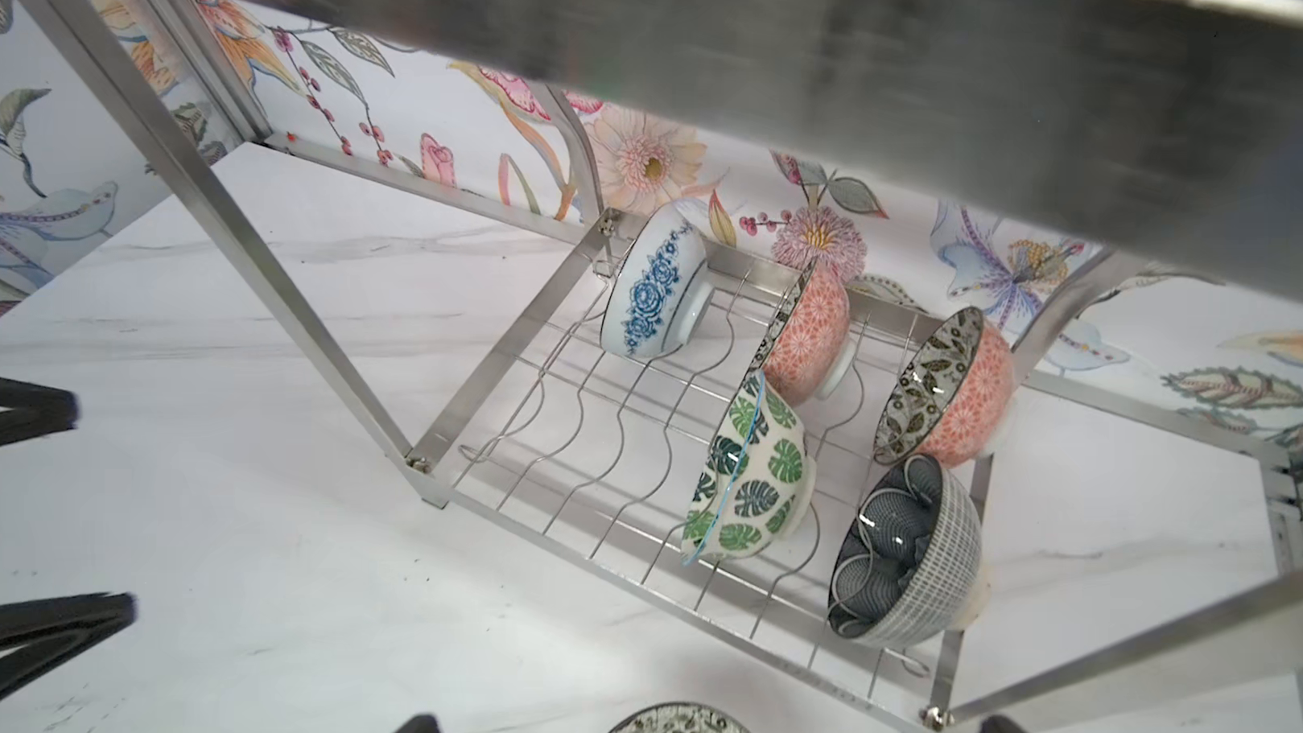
To grasp the blue floral bowl seen at (661, 286), the gripper must open about 6.8 centimeters.
In this image, the depth of the blue floral bowl seen at (661, 286) is roughly 37.6 centimeters.
